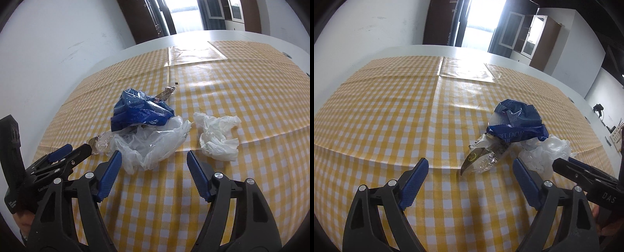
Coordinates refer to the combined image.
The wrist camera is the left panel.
What is the depth value of the crumpled tissue seen at (219, 135)? No need to be exact. Answer in a sentence.
By my estimate, the crumpled tissue seen at (219, 135) is 0.13 metres from the camera.

Find the distance between pixel (139, 123) and the camera. No need to be exact. Tell me briefly.
Pixel (139, 123) sits 0.14 metres from the camera.

Pixel (110, 91) or pixel (87, 56), which one's closer? Answer in a sentence.
Comparing pixel (87, 56) and pixel (110, 91), the smaller distance from the camera belongs to pixel (110, 91).

Estimate depth: pixel (185, 81). No need to be exact. Tell me briefly.
Pixel (185, 81) appears at a camera distance of 0.26 metres.

Guess how far pixel (242, 159) is from the lens. No need to be exact. Use a full sentence.
The distance from the camera to pixel (242, 159) comes out to 0.12 metres.

How much distance separates the camera from pixel (108, 26)? No need to be exact. Tell me briefly.
Pixel (108, 26) appears at a camera distance of 1.07 metres.

Along the viewing direction, how far away is pixel (184, 25)? No need to be exact. Answer in a sentence.
Relative to the camera, pixel (184, 25) sits at a depth of 2.29 metres.

